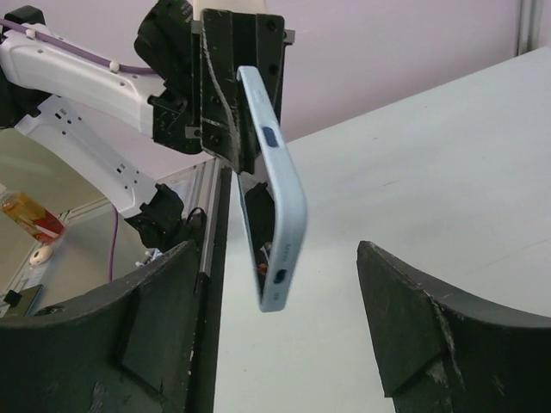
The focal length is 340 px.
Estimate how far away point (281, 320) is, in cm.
46.8
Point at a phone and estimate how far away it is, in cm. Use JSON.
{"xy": [276, 245], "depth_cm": 12.8}
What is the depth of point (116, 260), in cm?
72.0
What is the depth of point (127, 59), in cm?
69.5
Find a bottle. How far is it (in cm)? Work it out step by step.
Position in the image: (20, 206)
Opposite edges: (18, 224), (36, 202)
Span in the image = sqrt((36 - 18)**2 + (224 - 202)**2) = 28 px
Physical span ~ 6.7 cm
Distance = focal length * physical span / span in the image = 340 * 6.7 / 28 = 81.4 cm
